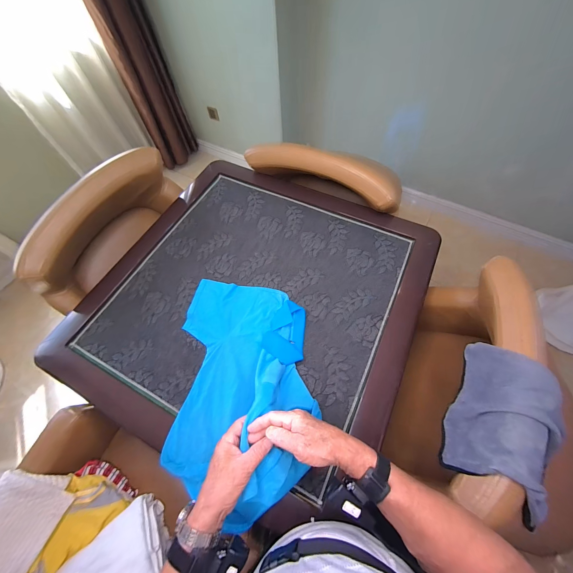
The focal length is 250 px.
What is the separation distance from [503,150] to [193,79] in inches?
82.14

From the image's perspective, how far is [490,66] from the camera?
1294 millimetres

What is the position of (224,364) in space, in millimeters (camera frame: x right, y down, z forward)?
(-168, 211, 691)

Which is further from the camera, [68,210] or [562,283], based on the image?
[562,283]

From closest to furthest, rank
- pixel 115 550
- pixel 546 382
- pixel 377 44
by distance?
pixel 546 382
pixel 115 550
pixel 377 44

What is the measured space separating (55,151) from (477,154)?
2.768 m

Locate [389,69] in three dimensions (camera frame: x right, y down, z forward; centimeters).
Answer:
(62.0, -131.3, 153.6)

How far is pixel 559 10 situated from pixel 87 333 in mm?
2225

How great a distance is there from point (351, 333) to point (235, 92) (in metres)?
1.921

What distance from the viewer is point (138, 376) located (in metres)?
0.686

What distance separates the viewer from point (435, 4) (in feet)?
4.167

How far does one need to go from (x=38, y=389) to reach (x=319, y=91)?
8.129ft

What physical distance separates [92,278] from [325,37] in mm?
1812

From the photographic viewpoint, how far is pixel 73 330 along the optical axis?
0.779 m

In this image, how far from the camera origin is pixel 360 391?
641 mm

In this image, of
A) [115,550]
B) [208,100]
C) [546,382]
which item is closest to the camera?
[546,382]

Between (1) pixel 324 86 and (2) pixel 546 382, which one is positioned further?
(1) pixel 324 86

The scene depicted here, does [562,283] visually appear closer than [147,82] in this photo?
Yes

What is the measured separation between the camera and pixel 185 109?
6.671ft

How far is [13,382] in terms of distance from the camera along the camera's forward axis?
4.368 ft

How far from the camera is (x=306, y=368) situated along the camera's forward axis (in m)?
0.676

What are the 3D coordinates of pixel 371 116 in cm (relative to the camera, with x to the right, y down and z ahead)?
(59.2, -118.8, 177.3)

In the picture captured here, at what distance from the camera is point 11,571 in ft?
1.961
